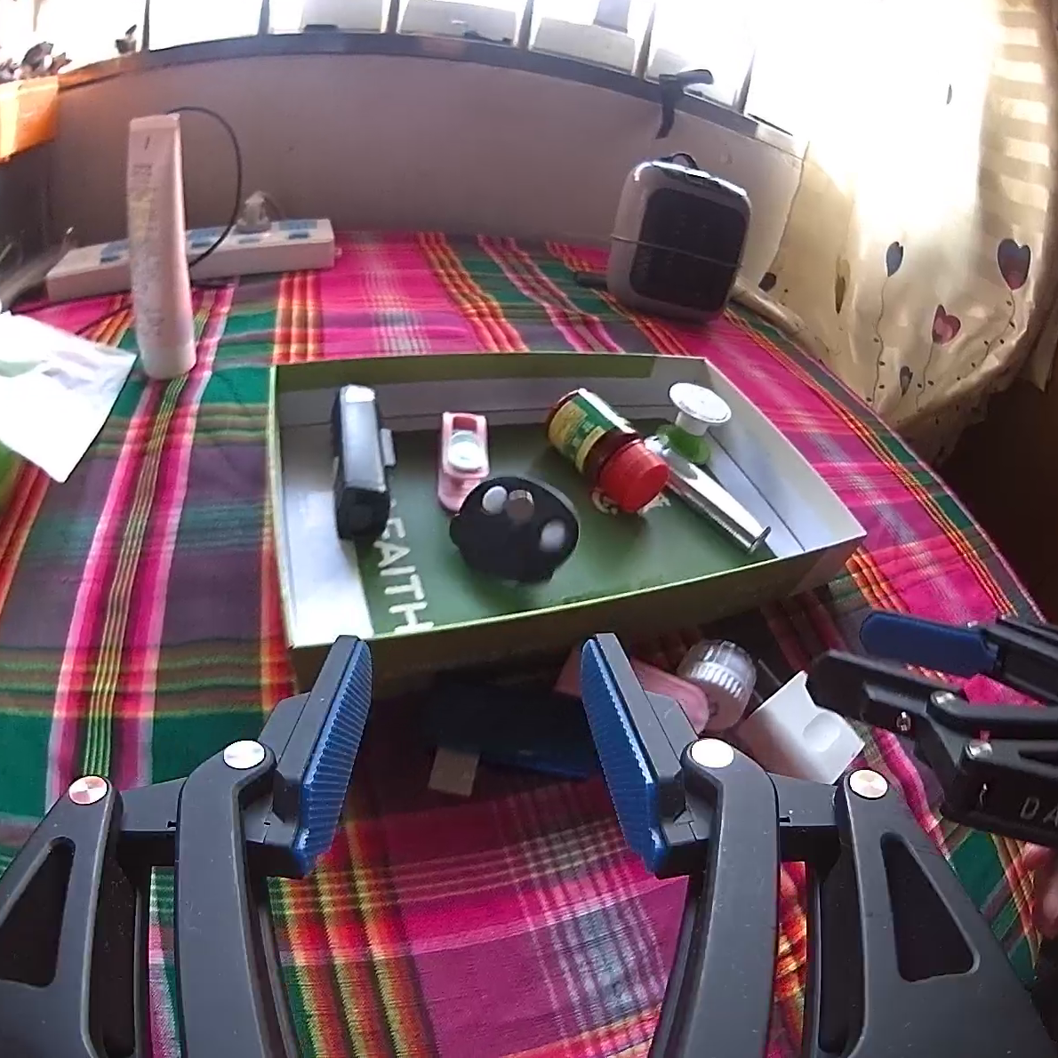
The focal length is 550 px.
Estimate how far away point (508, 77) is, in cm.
44.6
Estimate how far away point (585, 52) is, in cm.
44.2
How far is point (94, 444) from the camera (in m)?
0.221
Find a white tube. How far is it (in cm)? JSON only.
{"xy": [155, 145], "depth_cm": 18.6}
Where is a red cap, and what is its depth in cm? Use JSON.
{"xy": [634, 477], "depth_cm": 22.0}
